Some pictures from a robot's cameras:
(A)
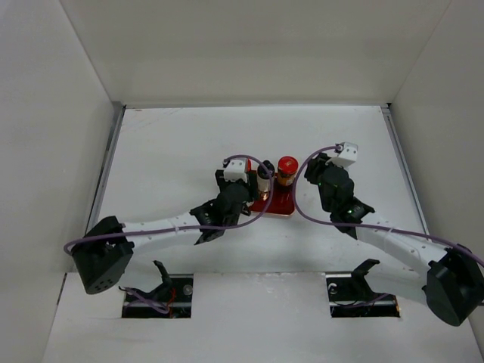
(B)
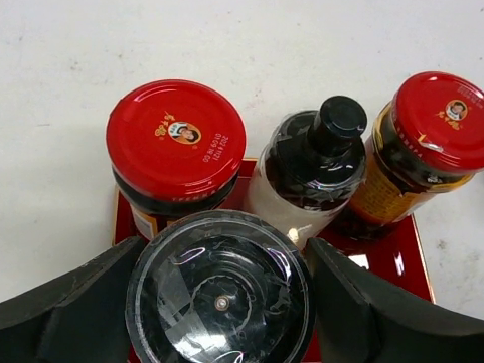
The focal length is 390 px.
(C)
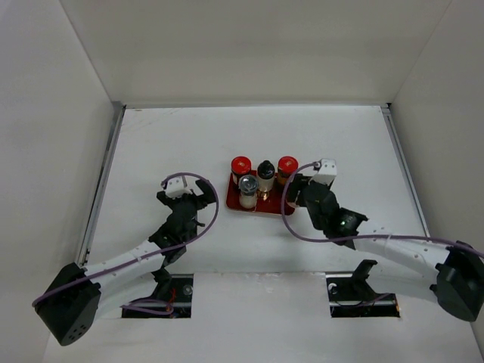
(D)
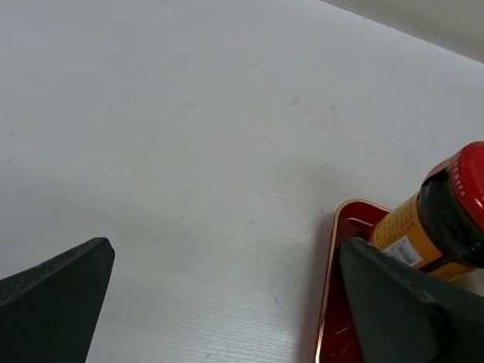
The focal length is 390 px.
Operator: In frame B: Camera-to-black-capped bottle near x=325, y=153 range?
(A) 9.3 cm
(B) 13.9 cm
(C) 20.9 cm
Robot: (C) 20.9 cm
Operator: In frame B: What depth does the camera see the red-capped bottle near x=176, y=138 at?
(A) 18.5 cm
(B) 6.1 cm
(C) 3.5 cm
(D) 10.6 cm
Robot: (A) 18.5 cm
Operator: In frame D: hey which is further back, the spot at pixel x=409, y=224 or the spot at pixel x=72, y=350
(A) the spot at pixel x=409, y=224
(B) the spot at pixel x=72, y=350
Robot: (A) the spot at pixel x=409, y=224
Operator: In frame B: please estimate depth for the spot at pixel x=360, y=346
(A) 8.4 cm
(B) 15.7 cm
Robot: (A) 8.4 cm
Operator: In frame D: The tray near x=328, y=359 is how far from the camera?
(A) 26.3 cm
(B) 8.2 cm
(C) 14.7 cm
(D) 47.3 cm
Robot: (A) 26.3 cm
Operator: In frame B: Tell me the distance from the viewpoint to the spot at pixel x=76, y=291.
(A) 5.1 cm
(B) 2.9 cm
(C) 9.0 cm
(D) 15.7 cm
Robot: (C) 9.0 cm
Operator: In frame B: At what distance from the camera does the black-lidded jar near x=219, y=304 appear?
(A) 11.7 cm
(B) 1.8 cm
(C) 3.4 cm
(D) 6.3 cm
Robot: (A) 11.7 cm
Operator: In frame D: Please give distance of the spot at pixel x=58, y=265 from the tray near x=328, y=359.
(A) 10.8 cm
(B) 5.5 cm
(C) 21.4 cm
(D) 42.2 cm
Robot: (C) 21.4 cm
